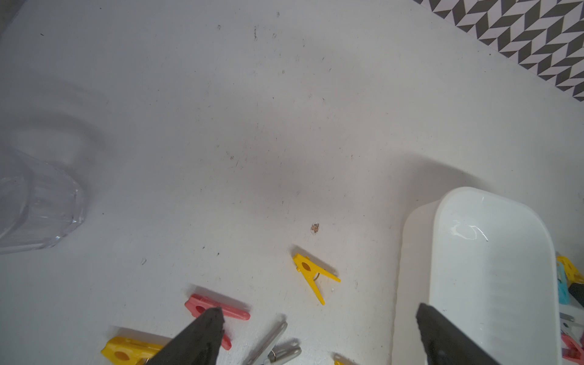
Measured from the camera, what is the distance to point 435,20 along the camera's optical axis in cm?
35.5

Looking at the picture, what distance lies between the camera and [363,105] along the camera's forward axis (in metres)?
0.281

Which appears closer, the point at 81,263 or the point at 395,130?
the point at 81,263

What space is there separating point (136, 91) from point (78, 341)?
0.713 ft

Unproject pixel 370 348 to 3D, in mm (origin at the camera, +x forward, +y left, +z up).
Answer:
(225, -79, -167)

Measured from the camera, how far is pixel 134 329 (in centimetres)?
17.8

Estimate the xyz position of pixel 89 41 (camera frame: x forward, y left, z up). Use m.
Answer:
(0.210, 0.216, 0.139)

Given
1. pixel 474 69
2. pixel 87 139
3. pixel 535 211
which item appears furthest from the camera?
pixel 474 69

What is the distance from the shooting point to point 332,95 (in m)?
0.272

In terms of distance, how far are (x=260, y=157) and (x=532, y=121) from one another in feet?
1.632

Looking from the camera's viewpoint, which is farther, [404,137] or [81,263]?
[404,137]

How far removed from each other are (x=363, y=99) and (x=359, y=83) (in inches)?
0.92

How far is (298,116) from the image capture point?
0.831 feet

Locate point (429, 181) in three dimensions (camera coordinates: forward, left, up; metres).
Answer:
(0.285, -0.181, 0.007)

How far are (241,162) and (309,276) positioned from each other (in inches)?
5.32

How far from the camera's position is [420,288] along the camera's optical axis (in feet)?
0.682

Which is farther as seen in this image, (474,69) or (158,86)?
(474,69)

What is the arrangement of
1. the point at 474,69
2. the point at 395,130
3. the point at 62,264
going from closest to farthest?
the point at 62,264 < the point at 395,130 < the point at 474,69

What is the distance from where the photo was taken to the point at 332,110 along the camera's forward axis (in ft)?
0.877

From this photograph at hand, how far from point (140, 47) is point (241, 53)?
10.6 centimetres

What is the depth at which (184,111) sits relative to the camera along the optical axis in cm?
22.1

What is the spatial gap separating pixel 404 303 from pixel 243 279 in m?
0.177

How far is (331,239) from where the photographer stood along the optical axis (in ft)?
0.769
